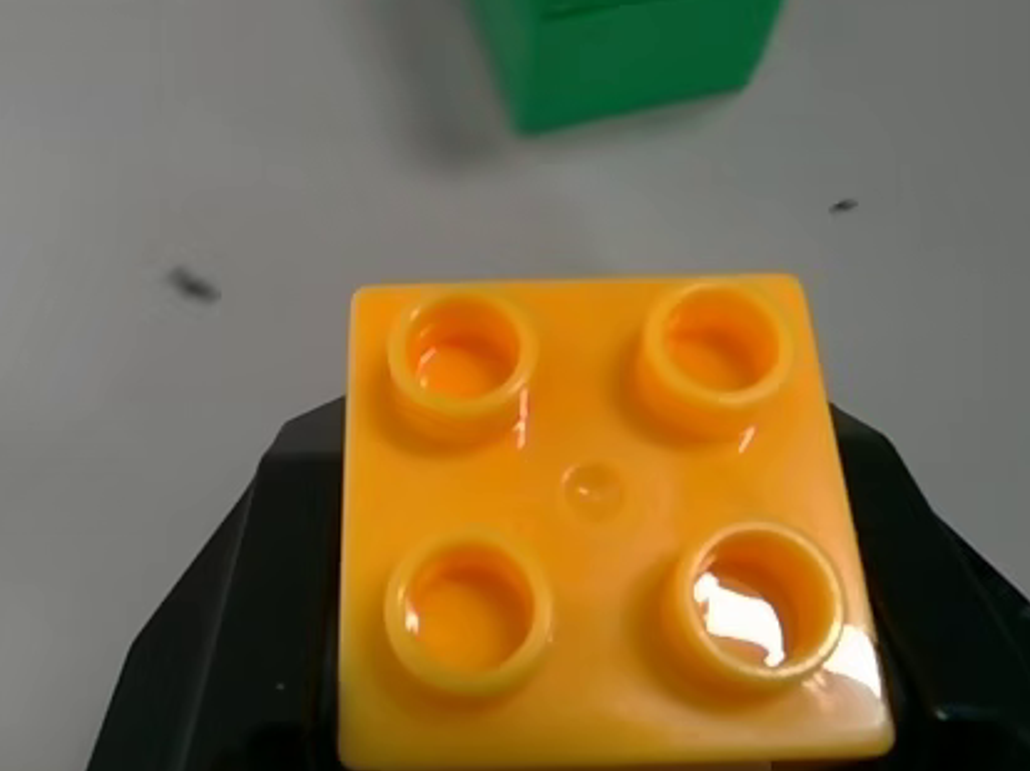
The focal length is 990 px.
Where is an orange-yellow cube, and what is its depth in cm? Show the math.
Position in the image: (605, 575)
Endpoints: (344, 535), (852, 524)
Size in pixels = sqrt((852 - 344)^2 + (535 - 524)^2) = 508 px
Real size ≈ 3.5 cm
Depth = focal length * real size / size in pixels = 990 * 3.5 / 508 = 6.8 cm
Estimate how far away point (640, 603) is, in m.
0.064
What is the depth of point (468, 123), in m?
0.126
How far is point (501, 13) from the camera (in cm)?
11.6
